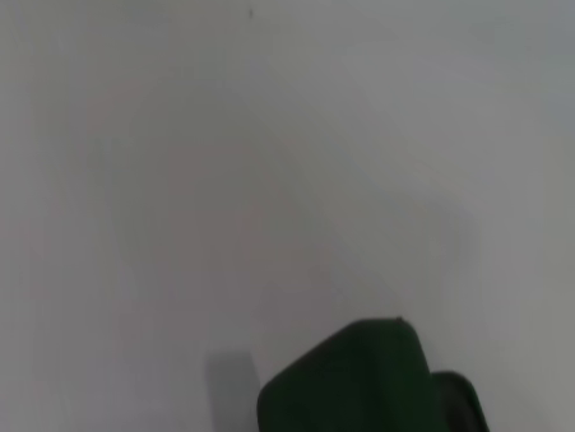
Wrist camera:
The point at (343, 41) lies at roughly 37 cm from the camera.
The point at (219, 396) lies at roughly 27 cm from the camera.
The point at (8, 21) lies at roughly 32 cm from the camera.
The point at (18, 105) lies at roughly 30 cm from the camera.
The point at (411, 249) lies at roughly 32 cm from the camera.
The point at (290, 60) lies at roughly 35 cm from the camera.
